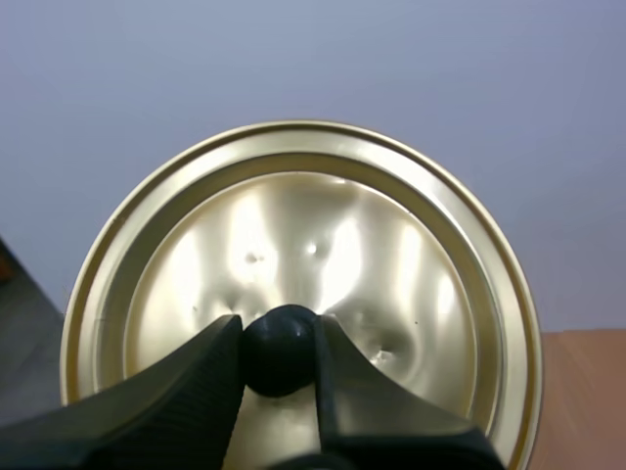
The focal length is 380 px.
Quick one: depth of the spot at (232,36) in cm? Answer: approximately 33.6 cm
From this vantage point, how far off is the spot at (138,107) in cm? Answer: approximately 36.9 cm
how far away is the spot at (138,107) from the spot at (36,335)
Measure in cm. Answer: approximately 192.7 cm
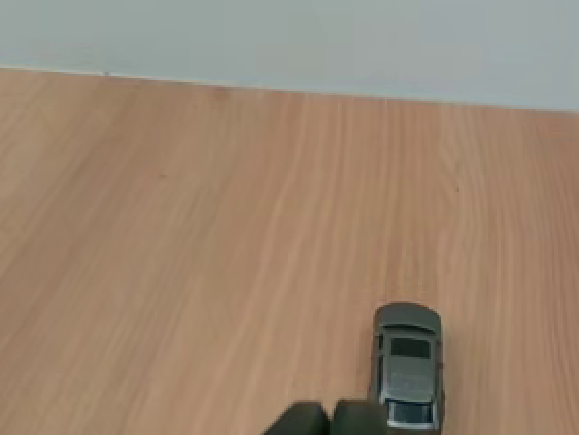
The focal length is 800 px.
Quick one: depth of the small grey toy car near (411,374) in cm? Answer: approximately 27.4 cm
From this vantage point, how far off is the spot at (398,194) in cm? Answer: approximately 40.1 cm
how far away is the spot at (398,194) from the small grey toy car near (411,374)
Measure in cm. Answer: approximately 14.4 cm
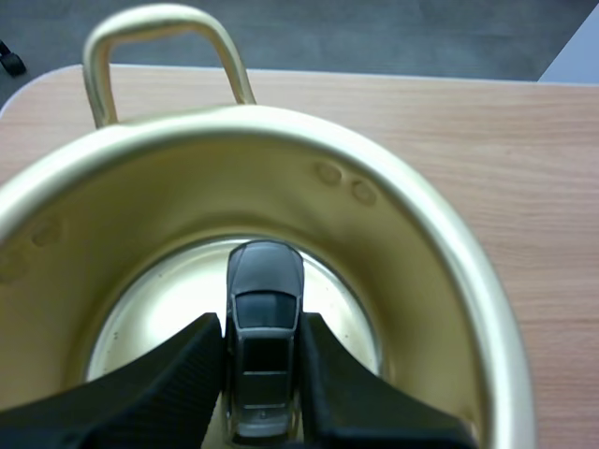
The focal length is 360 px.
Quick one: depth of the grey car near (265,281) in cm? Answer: approximately 10.7 cm
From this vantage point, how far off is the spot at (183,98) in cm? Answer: approximately 22.4 cm
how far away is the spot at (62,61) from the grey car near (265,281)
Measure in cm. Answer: approximately 151.1 cm
